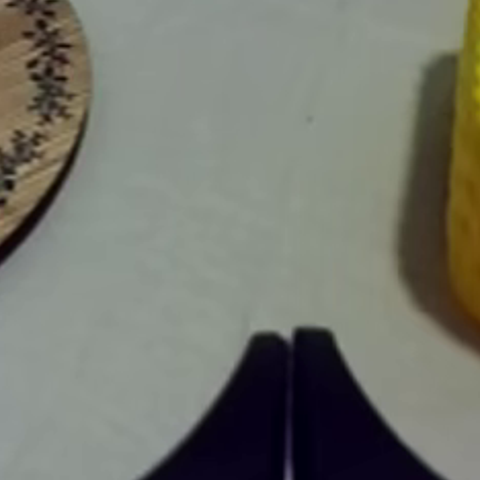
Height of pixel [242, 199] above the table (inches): 0.0
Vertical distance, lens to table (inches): 10.5
